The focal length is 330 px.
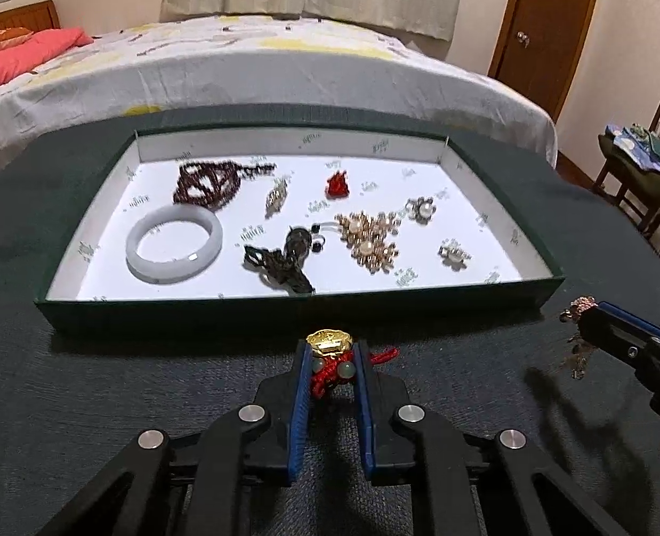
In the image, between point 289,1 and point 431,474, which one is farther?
point 289,1

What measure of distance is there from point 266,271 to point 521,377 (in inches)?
6.79

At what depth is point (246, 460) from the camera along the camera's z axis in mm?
62

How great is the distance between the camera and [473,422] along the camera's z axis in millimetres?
148

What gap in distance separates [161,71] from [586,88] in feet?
9.29

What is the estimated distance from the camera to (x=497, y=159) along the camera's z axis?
0.44 m

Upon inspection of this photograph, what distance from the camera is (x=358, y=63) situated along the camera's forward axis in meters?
0.47

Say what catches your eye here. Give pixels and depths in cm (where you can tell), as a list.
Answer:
- small red charm [338, 185]: 26.6 cm
- white bangle [174, 249]
- dark bead bracelet [208, 185]
- green tray [280, 307]: 15.0 cm
- dark ornament [282, 262]: 19.4 cm
- bed [226, 70]: 45.1 cm

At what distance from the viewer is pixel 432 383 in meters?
0.16

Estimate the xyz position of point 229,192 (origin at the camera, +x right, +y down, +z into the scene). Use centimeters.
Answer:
(-8.1, -6.1, 25.2)

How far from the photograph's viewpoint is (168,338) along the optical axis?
154mm

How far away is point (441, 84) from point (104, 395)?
2.063ft

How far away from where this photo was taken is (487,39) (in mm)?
1595

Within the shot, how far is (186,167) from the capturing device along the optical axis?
0.26m

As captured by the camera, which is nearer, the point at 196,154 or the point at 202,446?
the point at 202,446

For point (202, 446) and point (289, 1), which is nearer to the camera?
point (202, 446)

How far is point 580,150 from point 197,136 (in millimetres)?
2818

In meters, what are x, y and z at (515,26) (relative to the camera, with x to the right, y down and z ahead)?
(1.228, -1.612, 1.474)
